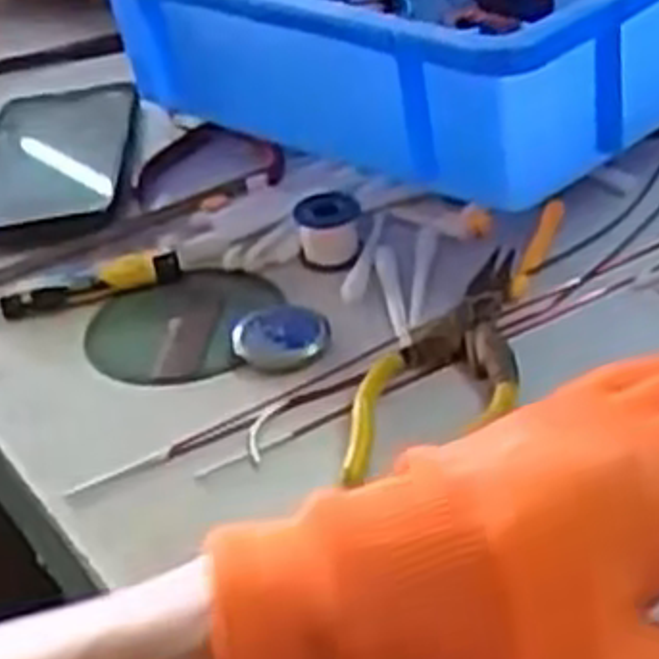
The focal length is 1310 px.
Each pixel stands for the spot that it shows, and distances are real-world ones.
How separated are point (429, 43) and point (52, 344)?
0.205m

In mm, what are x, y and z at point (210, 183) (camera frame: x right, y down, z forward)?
(-58, -72, 665)

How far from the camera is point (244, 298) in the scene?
0.578m

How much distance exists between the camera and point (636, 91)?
0.547 meters

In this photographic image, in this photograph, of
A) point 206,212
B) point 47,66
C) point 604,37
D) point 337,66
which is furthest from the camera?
point 47,66

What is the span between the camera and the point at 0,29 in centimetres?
90.5

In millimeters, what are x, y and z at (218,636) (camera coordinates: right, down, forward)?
(-27, 75, 322)

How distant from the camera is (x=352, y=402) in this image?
50.7 centimetres

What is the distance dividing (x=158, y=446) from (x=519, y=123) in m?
0.186

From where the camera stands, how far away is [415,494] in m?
0.332

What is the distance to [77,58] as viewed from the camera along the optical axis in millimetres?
771

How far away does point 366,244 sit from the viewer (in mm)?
592

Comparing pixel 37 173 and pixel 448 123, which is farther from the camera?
pixel 37 173

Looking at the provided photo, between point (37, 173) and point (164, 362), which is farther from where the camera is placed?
point (37, 173)

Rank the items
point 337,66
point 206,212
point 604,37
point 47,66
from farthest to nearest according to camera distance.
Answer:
1. point 47,66
2. point 206,212
3. point 337,66
4. point 604,37

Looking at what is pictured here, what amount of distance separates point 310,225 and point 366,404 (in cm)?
11.2

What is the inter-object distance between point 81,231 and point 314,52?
0.466 feet

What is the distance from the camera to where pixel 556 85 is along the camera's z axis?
1.674 feet

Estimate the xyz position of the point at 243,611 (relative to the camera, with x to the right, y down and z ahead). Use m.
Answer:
(-0.021, 0.069, 0.322)

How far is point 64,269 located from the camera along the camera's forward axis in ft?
1.991

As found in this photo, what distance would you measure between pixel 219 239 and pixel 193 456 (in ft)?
0.518

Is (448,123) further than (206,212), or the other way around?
(206,212)

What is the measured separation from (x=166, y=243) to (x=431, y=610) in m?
0.346
